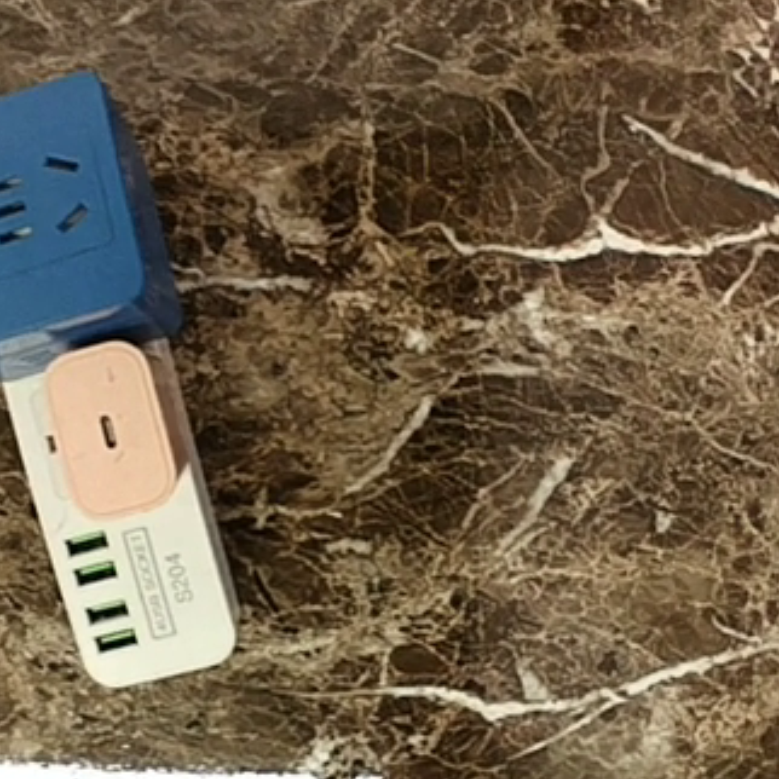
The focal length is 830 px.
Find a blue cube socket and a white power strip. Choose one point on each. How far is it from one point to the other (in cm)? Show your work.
Blue cube socket: at (22, 216), depth ≈ 17.3 cm
White power strip: at (146, 581), depth ≈ 24.4 cm
Gap across the image ≈ 8.9 cm
Depth gap = 24.4 - 17.3 = 7.1 cm
Total distance = √(gap across the image² + depth gap²) = √(8.9² + 7.1²) = 11.4 cm
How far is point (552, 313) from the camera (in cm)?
27.1
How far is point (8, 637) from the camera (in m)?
0.279
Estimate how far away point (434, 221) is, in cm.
26.6
